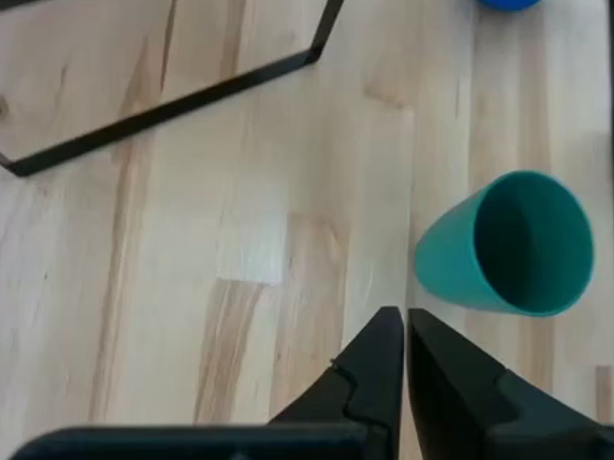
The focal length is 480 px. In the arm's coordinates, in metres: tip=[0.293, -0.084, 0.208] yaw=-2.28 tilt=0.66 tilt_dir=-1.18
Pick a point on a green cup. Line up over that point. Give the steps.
Green cup: pixel (508, 246)
Spot straight below the gripper: (269, 345)
Gap right in the image ≈ 0.152 m
Gap up in the image ≈ 0.065 m
Image right, in the arm's axes = (cos(yaw), sin(yaw)) = (cos(-2.28), sin(-2.28)) = (-0.651, -0.759)
Image up, in the arm's axes = (-sin(yaw), cos(yaw)) = (0.759, -0.651)
Move = gap right × image right + gap up × image up = 0.152 × (-0.651, -0.759) + 0.065 × (0.759, -0.651) = (-0.050, -0.158) m
New position = tip + move = (0.293, -0.084) + (-0.050, -0.158) = (0.243, -0.242) m
Distance to move = √((-0.050)² + (-0.158)²) = 0.166 m
Already lined up (within 0.02 m)? 0.166 ≥ 0.02, so no
